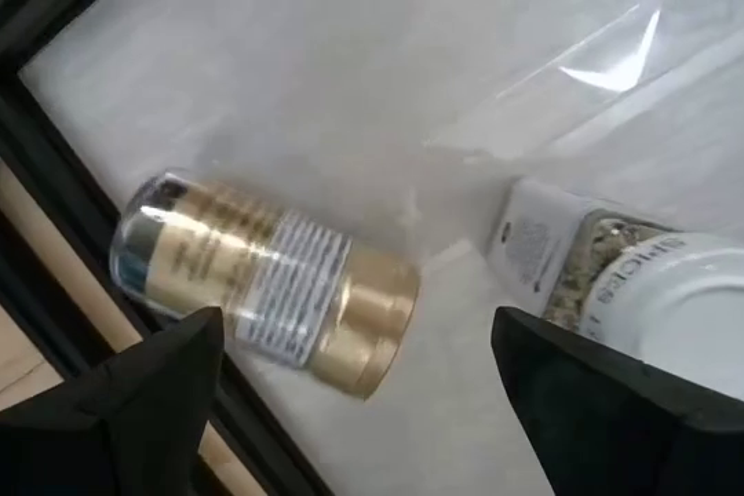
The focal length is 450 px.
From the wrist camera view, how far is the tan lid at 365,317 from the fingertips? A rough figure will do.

0.05 m

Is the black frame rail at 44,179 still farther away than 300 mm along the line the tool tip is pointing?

no

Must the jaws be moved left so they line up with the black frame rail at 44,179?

yes

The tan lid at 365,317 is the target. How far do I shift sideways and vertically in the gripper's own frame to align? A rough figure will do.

0.01 m right / 0.02 m down

